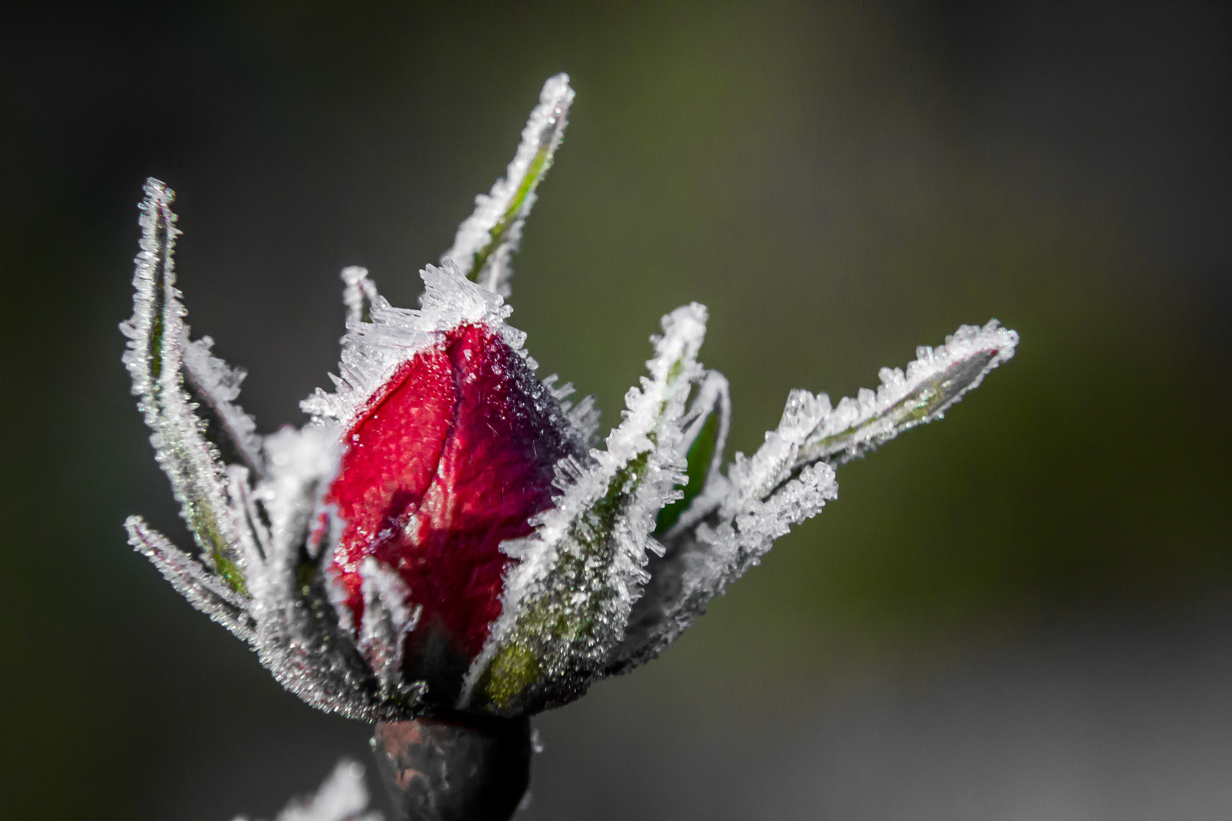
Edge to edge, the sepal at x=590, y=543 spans 0.6 cm.
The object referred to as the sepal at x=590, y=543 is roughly 2.3 cm long.
